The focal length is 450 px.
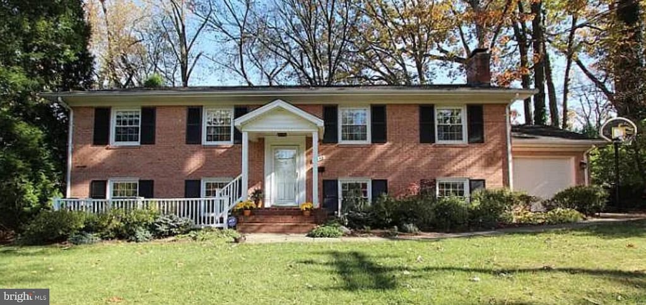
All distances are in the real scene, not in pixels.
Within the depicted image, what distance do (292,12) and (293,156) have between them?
14692 mm

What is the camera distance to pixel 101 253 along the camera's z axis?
884cm

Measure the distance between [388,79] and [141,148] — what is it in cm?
1657

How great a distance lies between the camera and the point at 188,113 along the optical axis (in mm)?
14875

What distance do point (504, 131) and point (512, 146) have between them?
1051 mm

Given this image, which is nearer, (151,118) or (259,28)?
(151,118)

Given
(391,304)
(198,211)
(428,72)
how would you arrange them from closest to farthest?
(391,304)
(198,211)
(428,72)

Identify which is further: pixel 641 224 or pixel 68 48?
pixel 68 48

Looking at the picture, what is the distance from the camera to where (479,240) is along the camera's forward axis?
9.43 meters

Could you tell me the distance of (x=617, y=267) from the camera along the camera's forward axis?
6340 mm

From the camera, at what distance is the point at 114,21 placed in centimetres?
2739

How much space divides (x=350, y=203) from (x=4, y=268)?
833 centimetres

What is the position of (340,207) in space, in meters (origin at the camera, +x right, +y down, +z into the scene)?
(0.58, 1.77, 14.28)

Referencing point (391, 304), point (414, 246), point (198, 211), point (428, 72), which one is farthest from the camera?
point (428, 72)

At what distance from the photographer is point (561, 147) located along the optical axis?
620 inches

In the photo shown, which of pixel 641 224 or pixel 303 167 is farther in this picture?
pixel 303 167

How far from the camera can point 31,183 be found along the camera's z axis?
511 inches

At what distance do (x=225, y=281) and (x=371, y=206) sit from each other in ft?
22.7

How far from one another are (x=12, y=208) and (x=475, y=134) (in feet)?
46.6

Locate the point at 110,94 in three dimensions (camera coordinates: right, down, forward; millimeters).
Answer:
(-6902, -1871, 14461)

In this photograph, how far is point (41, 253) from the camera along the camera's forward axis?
922 cm

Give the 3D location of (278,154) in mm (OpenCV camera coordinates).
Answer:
(-1478, 52, 14820)

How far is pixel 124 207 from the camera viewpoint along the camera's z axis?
479 inches
